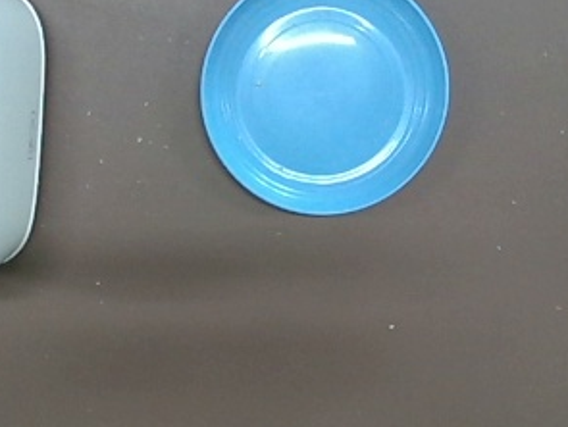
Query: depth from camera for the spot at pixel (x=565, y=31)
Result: Approx. 24.8 in
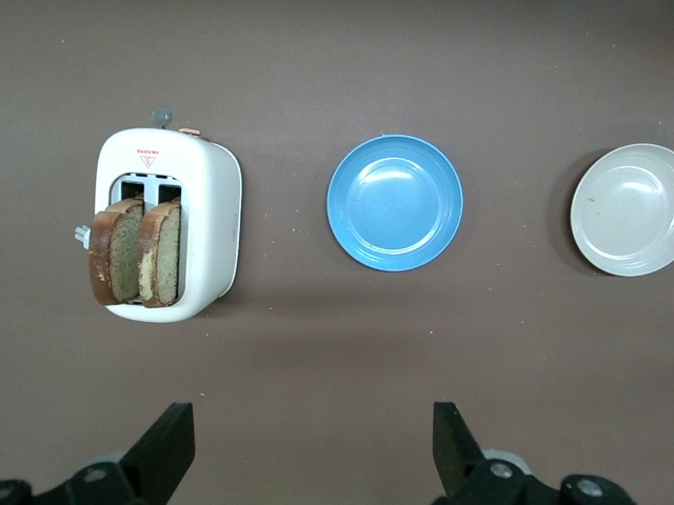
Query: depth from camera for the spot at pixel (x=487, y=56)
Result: Approx. 23.3 in
